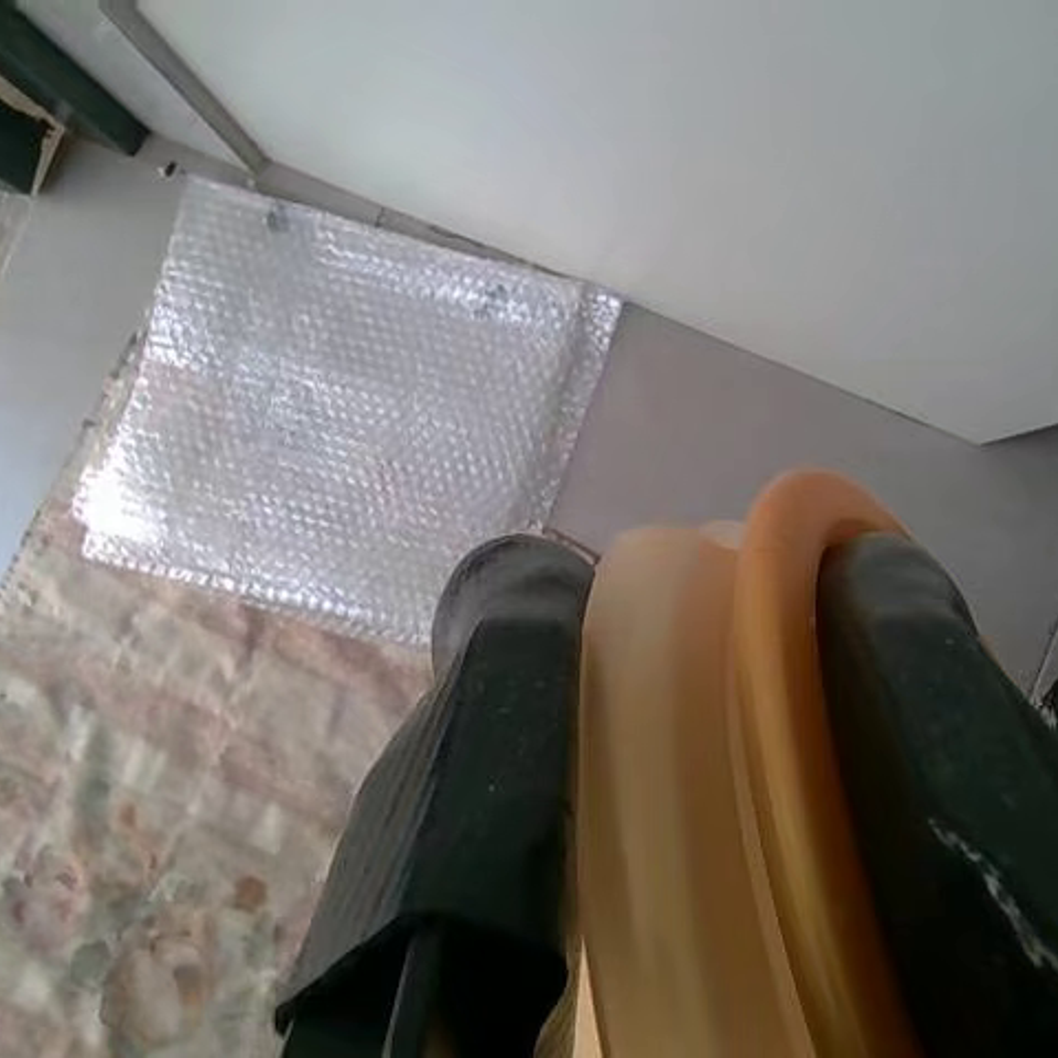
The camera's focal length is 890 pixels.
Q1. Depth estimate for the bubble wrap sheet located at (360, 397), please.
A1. ~62.8 cm

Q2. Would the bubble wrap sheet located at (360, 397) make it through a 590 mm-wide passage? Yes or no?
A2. yes

